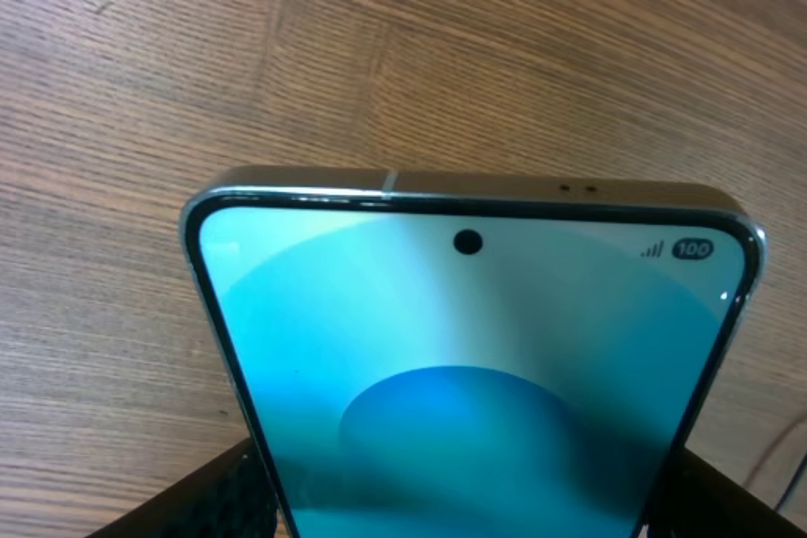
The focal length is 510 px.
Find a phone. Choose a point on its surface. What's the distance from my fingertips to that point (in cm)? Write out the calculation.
Where the fingertips would meet: at (464, 465), depth ~ 9.5 cm
Phone: at (474, 321), depth ~ 7.1 cm
Forward = object depth - fingertip depth = 7.1 - 9.5 = -2.4 cm
Right of the fingertips ~ 0.2 cm
Down from the fingertips ~ -2.9 cm
Distance = sqrt(forward**2 + right**2 + down**2) = sqrt((-2.4)**2 + 0.2**2 + (-2.9)**2) = 3.8 cm
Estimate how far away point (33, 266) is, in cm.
19.2
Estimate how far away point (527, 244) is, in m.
0.065
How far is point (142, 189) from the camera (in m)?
0.190
